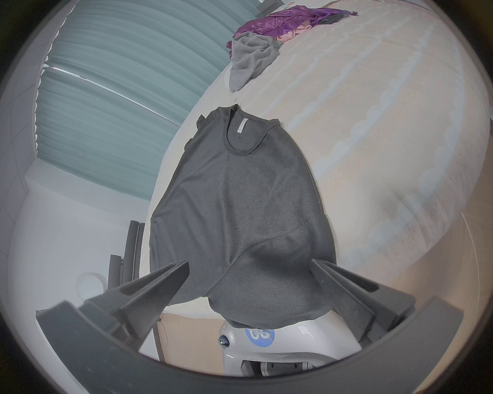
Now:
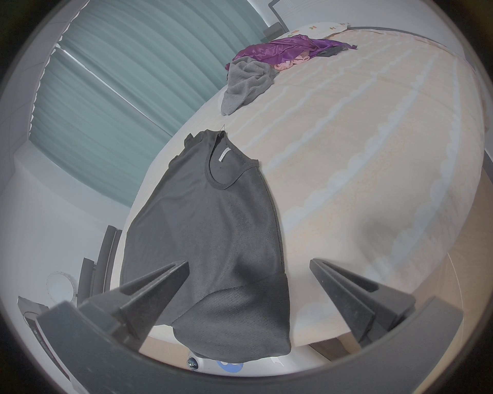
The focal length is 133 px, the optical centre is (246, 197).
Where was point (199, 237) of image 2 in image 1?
[228, 203]
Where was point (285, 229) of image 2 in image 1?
[316, 177]
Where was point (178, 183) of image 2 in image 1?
[197, 162]
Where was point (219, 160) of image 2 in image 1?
[238, 131]
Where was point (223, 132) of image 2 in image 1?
[236, 106]
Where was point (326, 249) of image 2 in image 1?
[358, 190]
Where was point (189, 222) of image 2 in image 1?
[215, 192]
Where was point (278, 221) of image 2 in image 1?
[308, 171]
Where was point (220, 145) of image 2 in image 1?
[235, 117]
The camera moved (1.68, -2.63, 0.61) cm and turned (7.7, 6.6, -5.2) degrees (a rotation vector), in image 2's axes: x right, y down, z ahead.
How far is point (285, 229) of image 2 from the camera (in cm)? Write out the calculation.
Same point in image 1: (316, 177)
Lens distortion: too large to triangulate
Depth by eye ≈ 11.8 cm
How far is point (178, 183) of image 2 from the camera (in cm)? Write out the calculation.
Same point in image 1: (197, 162)
Lens distortion: small
With the camera's turn undone = (197, 162) rotated by (-7.7, -6.6, 5.2) degrees = (183, 174)
Parallax in y = 174 − 183 = -9 px, too small to triangulate
Depth by eye ≈ 33.0 cm
